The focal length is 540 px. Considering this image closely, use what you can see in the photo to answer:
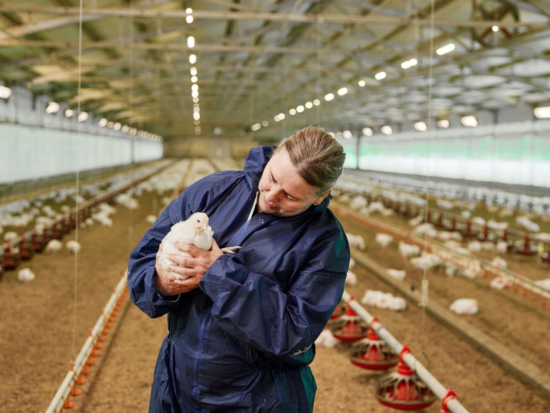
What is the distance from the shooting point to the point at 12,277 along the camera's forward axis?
6149mm

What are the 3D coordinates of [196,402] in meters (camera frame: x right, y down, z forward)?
(-0.19, 0.48, 1.34)

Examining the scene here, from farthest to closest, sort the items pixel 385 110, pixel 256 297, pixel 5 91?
pixel 385 110 > pixel 5 91 > pixel 256 297

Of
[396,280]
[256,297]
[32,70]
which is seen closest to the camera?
[256,297]

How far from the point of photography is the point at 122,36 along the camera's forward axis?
9.71 metres

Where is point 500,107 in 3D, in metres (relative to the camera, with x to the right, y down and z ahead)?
(4.01, -1.75, 9.65)

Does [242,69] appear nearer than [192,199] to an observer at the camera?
No

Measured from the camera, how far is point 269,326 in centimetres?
118

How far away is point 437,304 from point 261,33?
6.74 metres

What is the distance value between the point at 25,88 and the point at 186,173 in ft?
20.8

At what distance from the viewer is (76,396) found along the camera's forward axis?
3.30 metres

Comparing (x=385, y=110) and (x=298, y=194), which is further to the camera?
(x=385, y=110)

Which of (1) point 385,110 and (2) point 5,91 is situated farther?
(1) point 385,110

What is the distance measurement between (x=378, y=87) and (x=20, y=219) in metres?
7.89

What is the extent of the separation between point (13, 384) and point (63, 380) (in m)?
0.32

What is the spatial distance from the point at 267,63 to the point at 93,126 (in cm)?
480

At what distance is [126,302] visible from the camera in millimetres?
5475

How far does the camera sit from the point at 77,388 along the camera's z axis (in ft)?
11.2

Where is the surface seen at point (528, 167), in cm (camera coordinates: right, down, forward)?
(438, -67, 936)

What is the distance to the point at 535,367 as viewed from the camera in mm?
4076

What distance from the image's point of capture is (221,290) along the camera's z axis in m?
1.16

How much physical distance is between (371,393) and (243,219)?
2624mm

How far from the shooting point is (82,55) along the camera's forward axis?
1032 centimetres
